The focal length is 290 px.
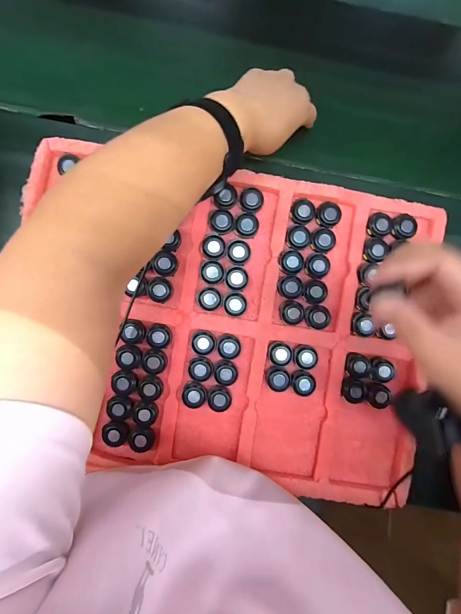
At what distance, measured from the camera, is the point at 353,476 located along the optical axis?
1.223 feet

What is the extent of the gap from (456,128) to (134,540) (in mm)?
828

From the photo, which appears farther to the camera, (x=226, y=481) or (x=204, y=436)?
(x=204, y=436)

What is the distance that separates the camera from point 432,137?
0.611 m

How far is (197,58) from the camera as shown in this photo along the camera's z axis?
1.512 feet

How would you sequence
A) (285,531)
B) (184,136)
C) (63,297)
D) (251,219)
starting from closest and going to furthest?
(63,297), (184,136), (285,531), (251,219)

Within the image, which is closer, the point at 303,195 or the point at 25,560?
the point at 25,560

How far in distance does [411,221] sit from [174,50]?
0.434 meters

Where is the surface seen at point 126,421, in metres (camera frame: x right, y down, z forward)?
(-0.124, 0.136, 0.352)

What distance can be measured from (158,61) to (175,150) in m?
0.354

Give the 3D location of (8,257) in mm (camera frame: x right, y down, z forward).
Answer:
(-114, -26, 150)

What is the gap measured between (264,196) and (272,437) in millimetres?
298

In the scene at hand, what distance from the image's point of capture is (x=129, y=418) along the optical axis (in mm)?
354

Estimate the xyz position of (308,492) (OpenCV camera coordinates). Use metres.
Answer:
(0.095, 0.226, 0.363)

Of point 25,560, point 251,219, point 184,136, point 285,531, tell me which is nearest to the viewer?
point 25,560

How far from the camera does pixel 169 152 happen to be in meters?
0.202

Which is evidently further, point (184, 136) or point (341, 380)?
point (341, 380)

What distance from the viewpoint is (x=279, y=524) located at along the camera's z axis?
0.916 ft

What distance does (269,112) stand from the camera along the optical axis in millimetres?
279

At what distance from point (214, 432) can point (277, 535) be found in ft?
0.409

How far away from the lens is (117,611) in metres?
0.146

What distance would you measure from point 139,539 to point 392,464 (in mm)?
330

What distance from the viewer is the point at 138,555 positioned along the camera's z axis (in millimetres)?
165
